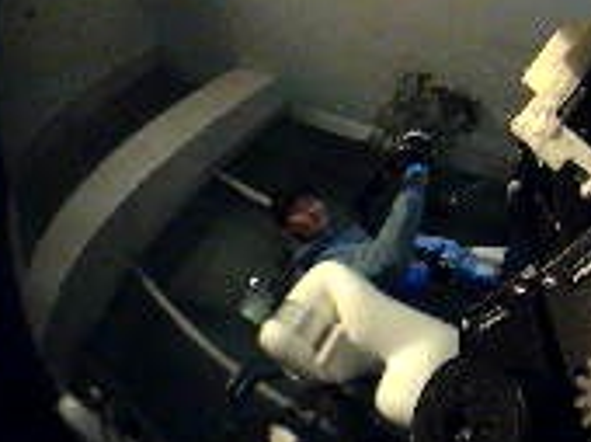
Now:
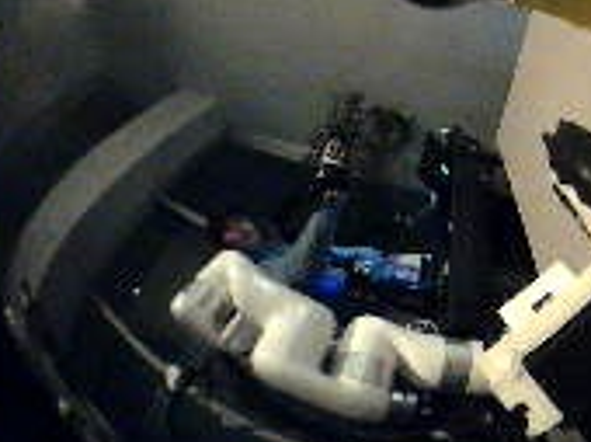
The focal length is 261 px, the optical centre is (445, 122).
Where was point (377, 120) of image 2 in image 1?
[442, 101]
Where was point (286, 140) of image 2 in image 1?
[348, 118]
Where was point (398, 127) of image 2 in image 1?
[464, 109]
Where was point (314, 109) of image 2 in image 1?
[377, 87]
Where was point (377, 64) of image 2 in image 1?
[445, 42]
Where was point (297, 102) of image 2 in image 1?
[359, 81]
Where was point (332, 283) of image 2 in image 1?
[412, 276]
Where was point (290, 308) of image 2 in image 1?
[423, 335]
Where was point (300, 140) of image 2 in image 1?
[363, 119]
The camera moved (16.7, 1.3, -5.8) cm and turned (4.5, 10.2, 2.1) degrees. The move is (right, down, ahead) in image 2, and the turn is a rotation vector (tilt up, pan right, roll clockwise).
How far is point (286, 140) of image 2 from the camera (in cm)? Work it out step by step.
Same point in image 1: (348, 118)
Lens distortion: too large to triangulate
Depth by eye ≈ 239.0 cm
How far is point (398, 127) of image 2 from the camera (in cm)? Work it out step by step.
Same point in image 1: (464, 109)
Lens distortion: small
With the camera's turn undone = (464, 109) rotated by (-4.5, -10.2, -2.1) degrees = (417, 130)
Disparity in x = 417 - 398 = 19 px
Pixels from centre = 417 - 445 = -28 px
Depth = (focal length × move right - pixels from centre × move ahead) / disparity = (261 × 16.7 - (-28) × (-5.8)) / 19 = (4358.7 - 162.4) / 19 = 4196.3 / 19 = 220.9 cm
